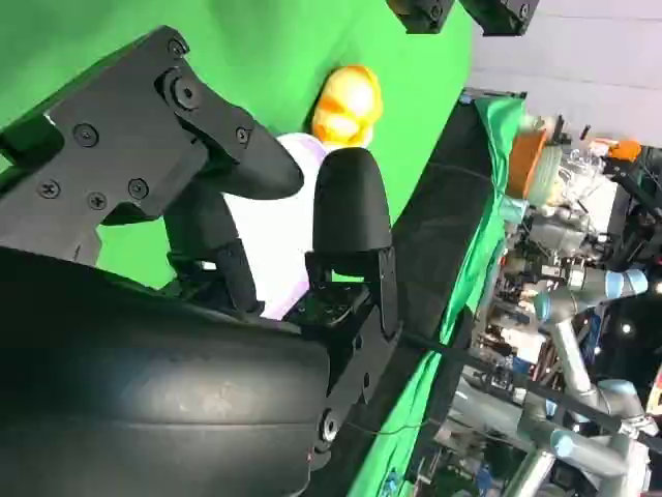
How far are point <297, 146> and the plate located at <277, 236> from each other? Reply in plain English.
Approximately 8.6 cm.
How far are point <258, 239> and point <275, 313> from each other? Reply in plain English.
Approximately 9.2 cm.
How far are point <566, 355> and point <281, 285> from each other? Reply in plain English.
Approximately 116.6 cm.
Depth reading at the plate located at <277, 236>? Reply in plain English.
That's 38.4 cm.
From the camera's point of view, how much farther is point <281, 285> than point <297, 146>? Reply in plain English.
About 5.8 cm further away.
Tell me which of point <275, 313> and point <258, 239> sits nearer to the lens. Reply in plain English.
Point <258, 239> is nearer.
Give me the depth of point <566, 355>. Reply in plain English.
Roughly 123.7 cm from the viewpoint.
